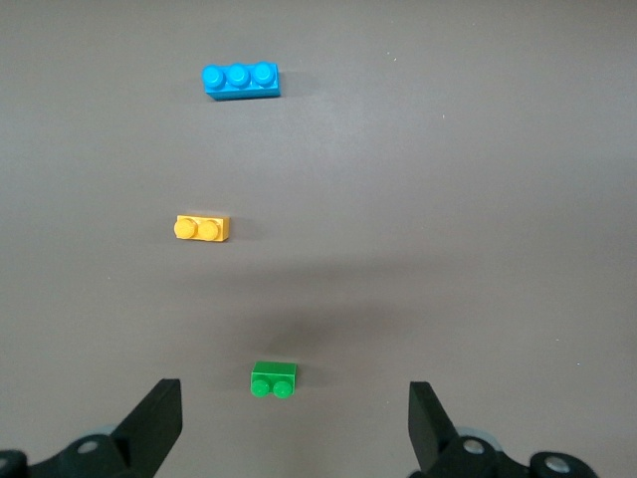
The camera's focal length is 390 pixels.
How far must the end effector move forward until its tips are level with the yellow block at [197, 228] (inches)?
14.1 in
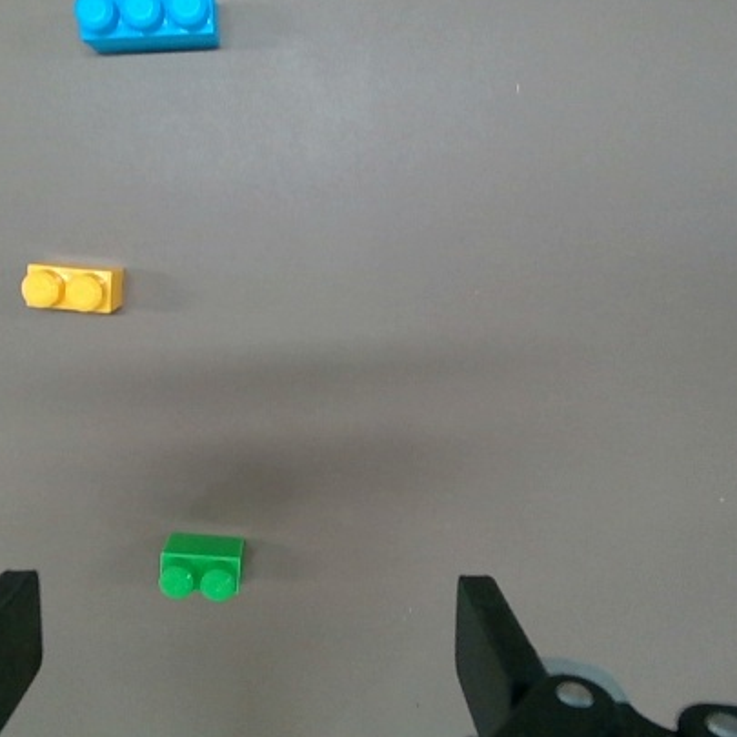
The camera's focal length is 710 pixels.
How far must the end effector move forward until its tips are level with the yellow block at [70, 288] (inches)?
13.9 in
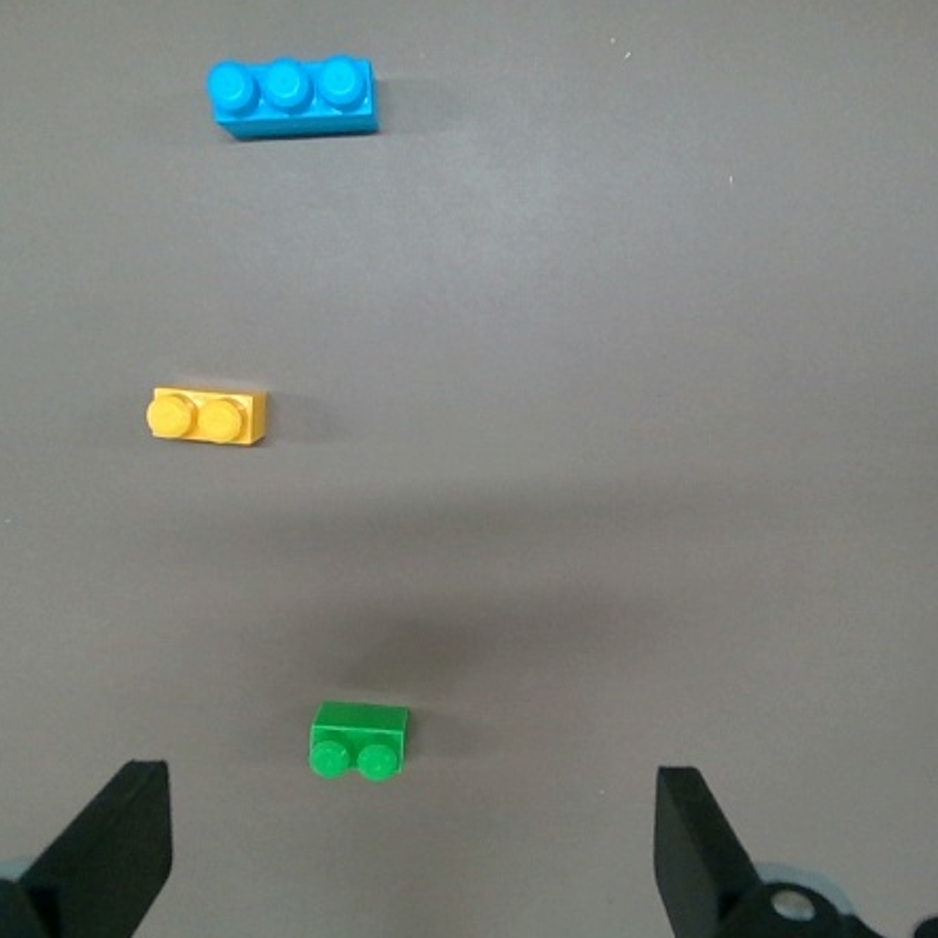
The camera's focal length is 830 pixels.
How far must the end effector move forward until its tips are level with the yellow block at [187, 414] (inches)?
13.8 in
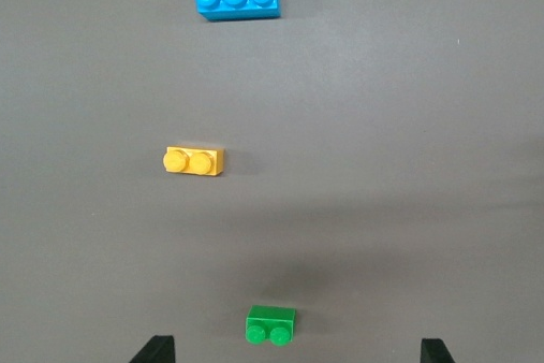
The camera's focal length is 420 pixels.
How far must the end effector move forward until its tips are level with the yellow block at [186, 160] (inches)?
13.8 in
